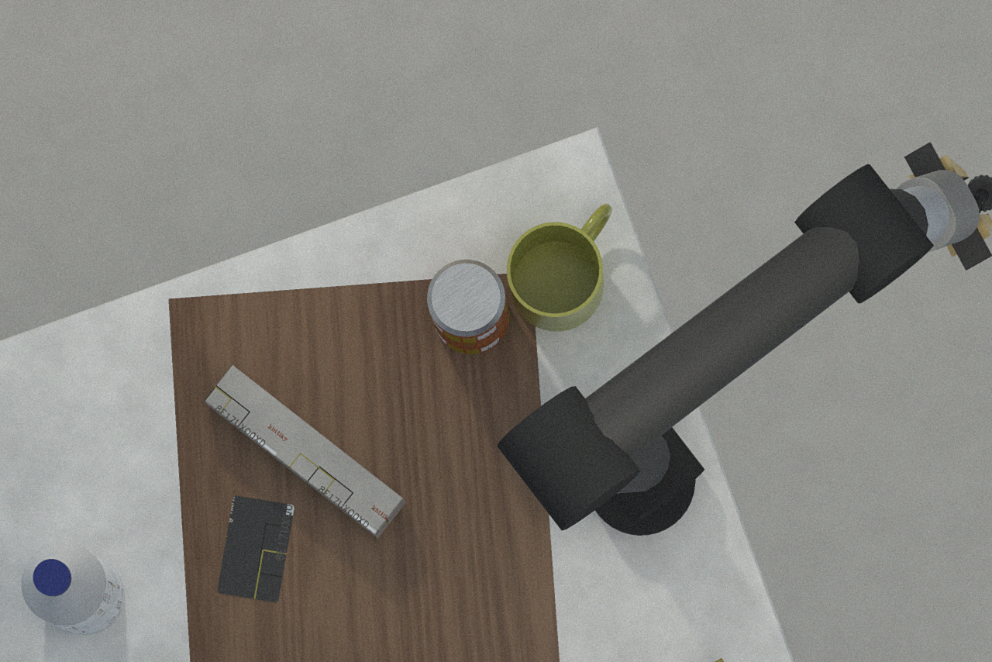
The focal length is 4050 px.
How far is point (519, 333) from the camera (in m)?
3.529
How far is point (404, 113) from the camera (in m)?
4.342
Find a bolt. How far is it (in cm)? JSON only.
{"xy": [982, 191], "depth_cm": 329.4}
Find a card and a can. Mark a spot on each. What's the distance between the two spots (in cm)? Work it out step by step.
Card: at (256, 549), depth ≈ 351.0 cm
Can: at (468, 306), depth ≈ 341.1 cm
Difference in the image plane ≈ 28.0 cm
Depth difference = 351.0 - 341.1 = 9.9 cm
Distance = √(difference in the image plane² + depth difference²) = √(28.0² + 9.9²) = 29.7 cm
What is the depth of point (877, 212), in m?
3.008
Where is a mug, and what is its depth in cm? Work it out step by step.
Location: (558, 273)
Edges: (549, 330), (561, 222)
Apparent size = √((561 - 549)² + (330 - 222)²) = 109 px
Actual size ≈ 9.5 cm
Distance from the camera = focal length · actual size / apparent size = 4050 · 9.5 / 109 = 353.0 cm
